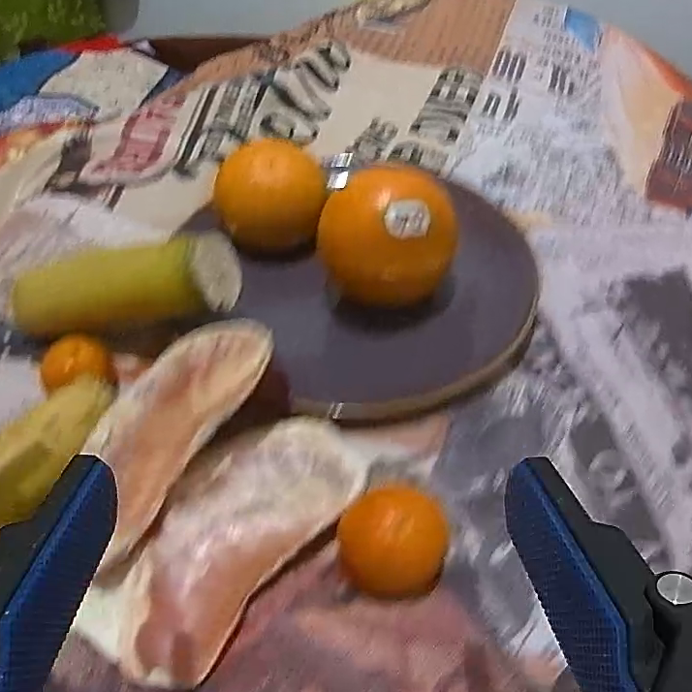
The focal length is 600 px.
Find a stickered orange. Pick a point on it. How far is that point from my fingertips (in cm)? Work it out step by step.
Where the fingertips would meet: at (311, 481), depth ≈ 12.9 cm
Stickered orange: at (386, 238), depth ≈ 25.8 cm
Ahead = object depth - fingertip depth = 25.8 - 12.9 = 12.9 cm
Right of the fingertips ≈ 3.3 cm
Down from the fingertips ≈ -7.0 cm
Total distance = sqrt(ahead^2 + right^2 + down^2) = sqrt(12.9^2 + 3.3^2 + (-7.0)^2) = 15.0 cm
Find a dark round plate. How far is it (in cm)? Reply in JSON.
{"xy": [349, 361], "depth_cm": 26.9}
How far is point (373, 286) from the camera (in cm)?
27.2
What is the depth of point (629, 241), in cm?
32.9
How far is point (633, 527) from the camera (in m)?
0.194
